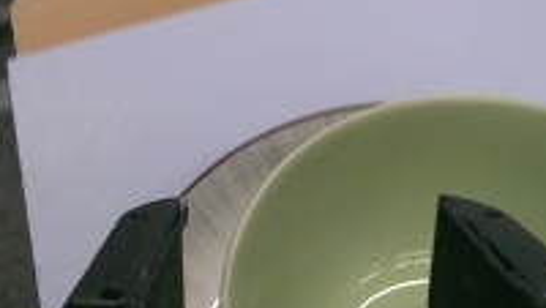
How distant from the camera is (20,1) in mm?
357

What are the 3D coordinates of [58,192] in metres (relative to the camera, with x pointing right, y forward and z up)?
(-0.089, 0.242, -0.016)

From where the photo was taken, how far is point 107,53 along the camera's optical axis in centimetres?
29.4

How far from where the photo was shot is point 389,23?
0.978 feet

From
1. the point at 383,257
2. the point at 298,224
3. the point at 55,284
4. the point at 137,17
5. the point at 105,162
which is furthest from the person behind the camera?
the point at 137,17

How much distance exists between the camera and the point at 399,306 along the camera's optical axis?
18.4 cm

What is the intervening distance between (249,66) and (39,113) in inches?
3.92

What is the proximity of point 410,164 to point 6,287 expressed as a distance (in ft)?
2.97

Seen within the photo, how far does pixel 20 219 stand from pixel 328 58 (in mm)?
867

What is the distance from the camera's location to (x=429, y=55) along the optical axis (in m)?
0.28

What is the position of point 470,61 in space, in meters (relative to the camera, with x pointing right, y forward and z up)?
(0.090, 0.279, 0.042)

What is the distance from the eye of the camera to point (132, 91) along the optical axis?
277 mm

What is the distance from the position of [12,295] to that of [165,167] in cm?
78.8

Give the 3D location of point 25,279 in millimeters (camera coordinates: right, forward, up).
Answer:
(-399, 925, -202)

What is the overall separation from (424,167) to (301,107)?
0.330 ft

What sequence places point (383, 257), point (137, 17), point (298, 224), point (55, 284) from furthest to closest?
1. point (137, 17)
2. point (55, 284)
3. point (383, 257)
4. point (298, 224)

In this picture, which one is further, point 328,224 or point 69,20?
point 69,20

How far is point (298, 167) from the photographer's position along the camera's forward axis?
0.15 meters

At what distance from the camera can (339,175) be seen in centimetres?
16.4

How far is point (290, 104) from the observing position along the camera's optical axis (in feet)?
0.88

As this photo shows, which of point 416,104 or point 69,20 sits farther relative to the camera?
point 69,20

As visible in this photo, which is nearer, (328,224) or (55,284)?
(328,224)

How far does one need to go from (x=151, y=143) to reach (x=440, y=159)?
131mm
